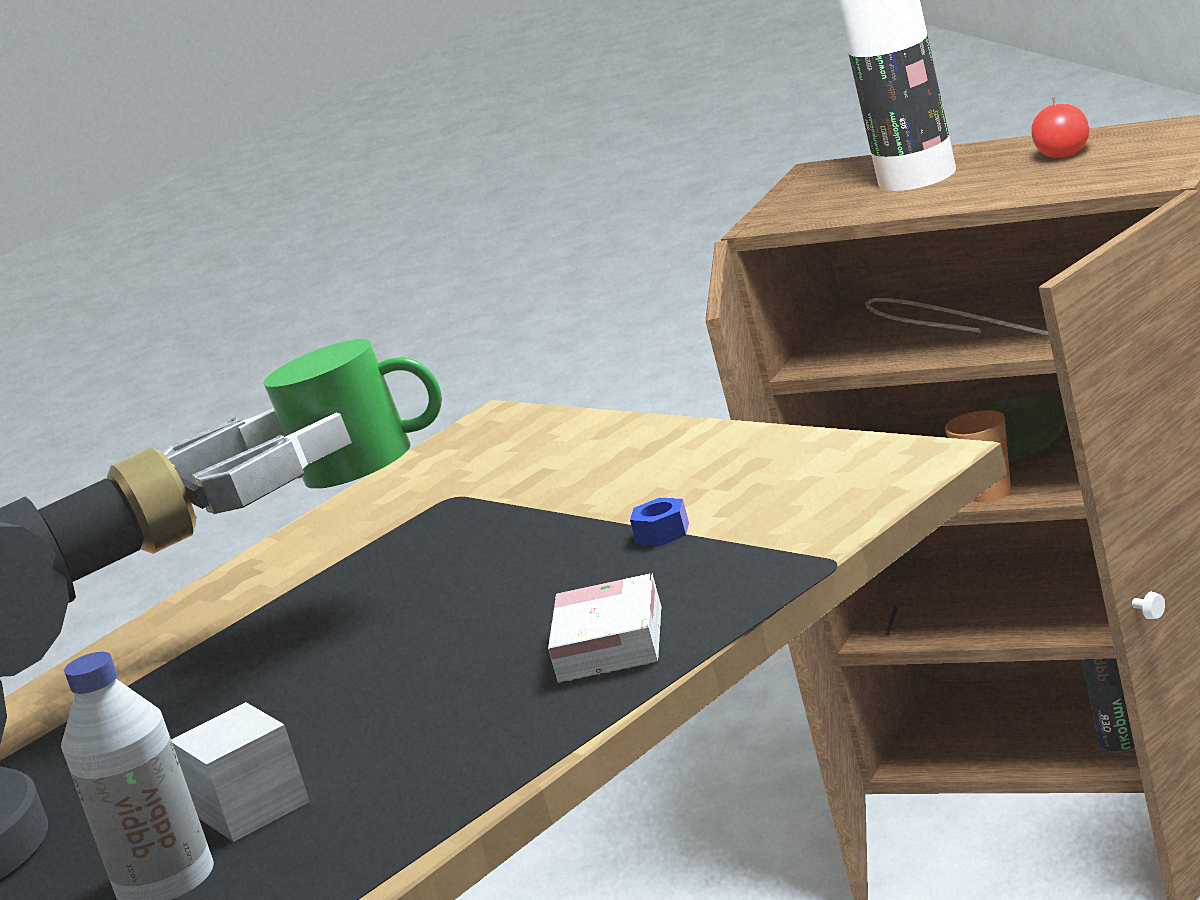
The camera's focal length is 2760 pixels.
Q: what depth is the spot at (46, 590) at
A: about 1.93 meters
Q: In terms of depth, which comes first from the camera: the spot at (598, 500) or the block at (240, 771)?
A: the block at (240, 771)
Q: the spot at (343, 417) or the spot at (832, 27) nearer to camera
A: the spot at (343, 417)
Q: Compute the depth of the mug at (358, 403) in camera coordinates.
A: about 2.01 meters
Q: How far is the nut at (659, 521) from where the picture was taken?
A: about 2.04 meters
